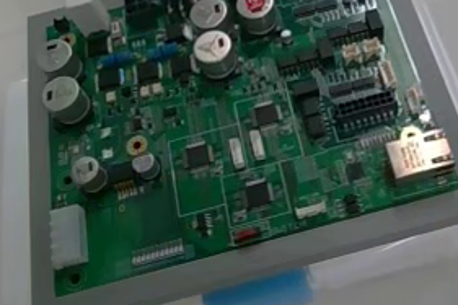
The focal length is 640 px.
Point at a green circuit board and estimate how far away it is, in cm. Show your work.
Pixel: (312, 126)
Edge pixels: (51, 157), (410, 64)
Apparent size = sqrt((410 - 51)**2 + (157 - 64)**2) = 371 px
True size ~ 17.0 cm
Depth = focal length * true size / apparent size = 640 * 17.0 / 371 = 29.3 cm
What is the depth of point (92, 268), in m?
0.264
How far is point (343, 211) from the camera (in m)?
0.264
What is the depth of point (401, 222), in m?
0.260
